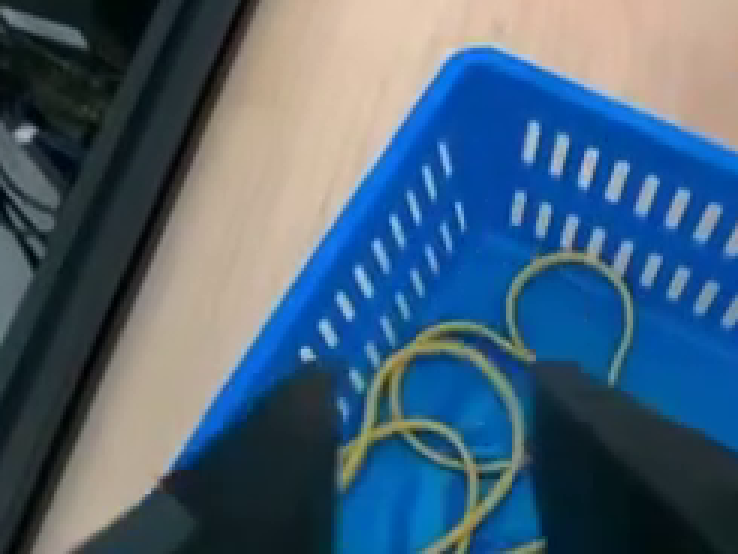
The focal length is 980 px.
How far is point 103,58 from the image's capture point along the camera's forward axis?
751mm

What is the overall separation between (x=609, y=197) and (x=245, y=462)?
159mm

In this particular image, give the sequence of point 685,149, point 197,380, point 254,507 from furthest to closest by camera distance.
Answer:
point 197,380
point 685,149
point 254,507

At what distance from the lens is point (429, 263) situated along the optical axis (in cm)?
23.7

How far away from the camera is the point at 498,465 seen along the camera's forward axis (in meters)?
0.23

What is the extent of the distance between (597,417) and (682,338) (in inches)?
6.16

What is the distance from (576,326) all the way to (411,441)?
0.05 m

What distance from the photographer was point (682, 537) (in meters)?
0.07

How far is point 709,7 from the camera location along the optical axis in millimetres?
279

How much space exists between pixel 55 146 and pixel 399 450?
77.0cm

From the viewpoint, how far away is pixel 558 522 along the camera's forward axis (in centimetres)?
9.7

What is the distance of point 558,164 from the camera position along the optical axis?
0.22m

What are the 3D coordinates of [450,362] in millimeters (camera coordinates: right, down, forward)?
(20, 21, 239)

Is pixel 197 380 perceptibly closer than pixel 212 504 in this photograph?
No

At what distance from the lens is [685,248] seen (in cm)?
21.8

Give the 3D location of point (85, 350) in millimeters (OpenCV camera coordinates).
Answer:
(-70, 18, 239)

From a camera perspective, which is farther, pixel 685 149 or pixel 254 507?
pixel 685 149

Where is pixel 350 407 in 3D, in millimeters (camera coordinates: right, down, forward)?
(-4, 30, 229)

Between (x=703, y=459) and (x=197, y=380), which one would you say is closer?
(x=703, y=459)

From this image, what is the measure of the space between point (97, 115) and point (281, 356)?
28.37 inches

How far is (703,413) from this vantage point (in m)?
0.23

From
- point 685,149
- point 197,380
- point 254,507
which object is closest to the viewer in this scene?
point 254,507

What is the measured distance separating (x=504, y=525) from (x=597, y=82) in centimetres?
12.5
